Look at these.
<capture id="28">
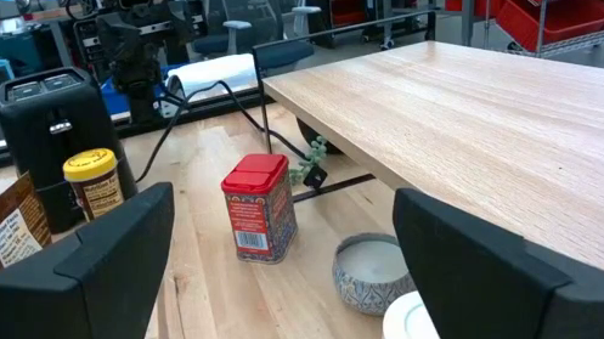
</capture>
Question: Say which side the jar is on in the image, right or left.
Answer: Left.

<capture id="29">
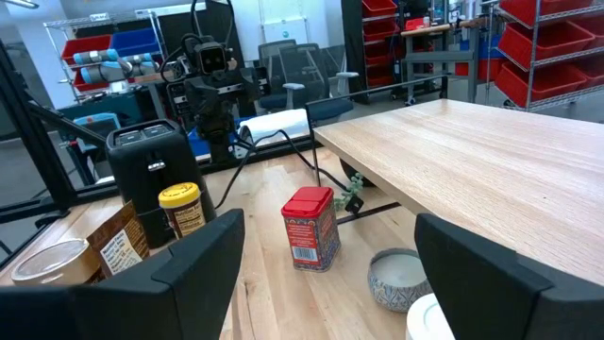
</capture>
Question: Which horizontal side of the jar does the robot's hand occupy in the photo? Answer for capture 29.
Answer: Right.

